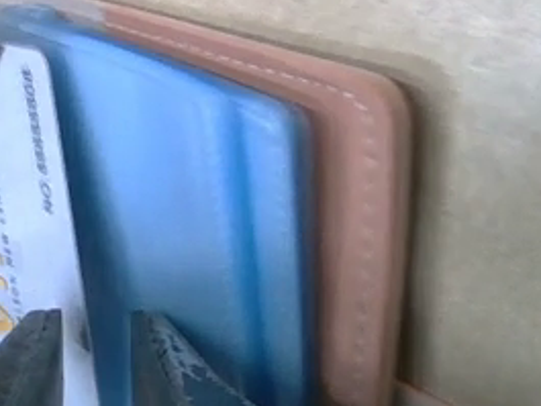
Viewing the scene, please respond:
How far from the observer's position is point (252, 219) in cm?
11.6

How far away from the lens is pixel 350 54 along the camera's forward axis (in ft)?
0.355

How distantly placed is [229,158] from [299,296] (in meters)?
0.020

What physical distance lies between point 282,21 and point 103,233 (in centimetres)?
4.8

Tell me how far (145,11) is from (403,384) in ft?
0.211

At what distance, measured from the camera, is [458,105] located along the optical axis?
0.328 feet

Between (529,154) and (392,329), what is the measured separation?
3.0cm

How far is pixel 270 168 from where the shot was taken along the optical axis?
110 mm

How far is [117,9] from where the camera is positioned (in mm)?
136

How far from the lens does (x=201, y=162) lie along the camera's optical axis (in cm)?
11.8

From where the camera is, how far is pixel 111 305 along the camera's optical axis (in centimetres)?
14.6

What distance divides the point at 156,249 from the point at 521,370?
5.3 cm

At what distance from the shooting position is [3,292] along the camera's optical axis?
0.556 feet

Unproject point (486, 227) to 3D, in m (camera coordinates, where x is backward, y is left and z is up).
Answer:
(-0.102, -0.023, -0.003)

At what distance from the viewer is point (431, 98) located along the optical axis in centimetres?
10.2

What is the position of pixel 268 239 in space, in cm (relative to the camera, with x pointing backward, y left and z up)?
(-11.5, 0.1, -0.5)

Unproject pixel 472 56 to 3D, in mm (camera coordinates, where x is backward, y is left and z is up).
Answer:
(-96, -20, 15)

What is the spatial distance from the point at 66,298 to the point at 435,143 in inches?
3.00
